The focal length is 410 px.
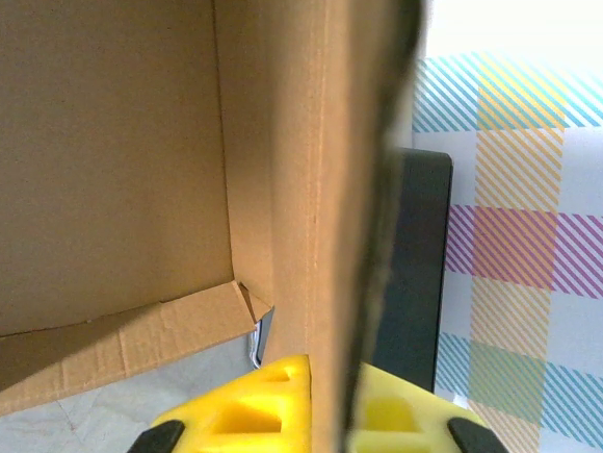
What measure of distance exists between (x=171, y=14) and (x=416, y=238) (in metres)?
0.302

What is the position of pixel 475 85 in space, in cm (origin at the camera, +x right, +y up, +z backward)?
(19.6, 15.8, -45.1)

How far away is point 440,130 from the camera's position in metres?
0.490

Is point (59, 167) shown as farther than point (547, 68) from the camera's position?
No

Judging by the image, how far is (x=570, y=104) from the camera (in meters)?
0.395

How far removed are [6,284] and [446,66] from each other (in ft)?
1.521

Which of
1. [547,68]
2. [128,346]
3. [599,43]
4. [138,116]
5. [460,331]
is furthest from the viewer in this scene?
[460,331]

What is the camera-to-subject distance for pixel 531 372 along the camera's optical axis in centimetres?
47.8

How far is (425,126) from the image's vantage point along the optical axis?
50.1 centimetres

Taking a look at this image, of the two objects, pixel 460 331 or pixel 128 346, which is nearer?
pixel 128 346

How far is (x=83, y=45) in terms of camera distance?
18.1 cm

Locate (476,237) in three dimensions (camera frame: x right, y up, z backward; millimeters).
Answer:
(211, -14, -487)

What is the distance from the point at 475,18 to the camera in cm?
43.6

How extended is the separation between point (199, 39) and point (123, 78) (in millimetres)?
41

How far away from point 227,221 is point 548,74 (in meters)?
0.364

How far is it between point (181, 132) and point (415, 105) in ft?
1.204

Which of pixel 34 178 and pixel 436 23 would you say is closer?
pixel 34 178

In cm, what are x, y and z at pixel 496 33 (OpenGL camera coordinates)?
(20.7, 20.5, -42.5)

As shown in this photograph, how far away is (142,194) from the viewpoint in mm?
220

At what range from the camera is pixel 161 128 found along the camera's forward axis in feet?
0.689

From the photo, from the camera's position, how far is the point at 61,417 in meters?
0.249

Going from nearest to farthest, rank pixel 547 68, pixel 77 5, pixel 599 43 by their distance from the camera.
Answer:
pixel 77 5 → pixel 599 43 → pixel 547 68

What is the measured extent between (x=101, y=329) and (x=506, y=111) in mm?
433
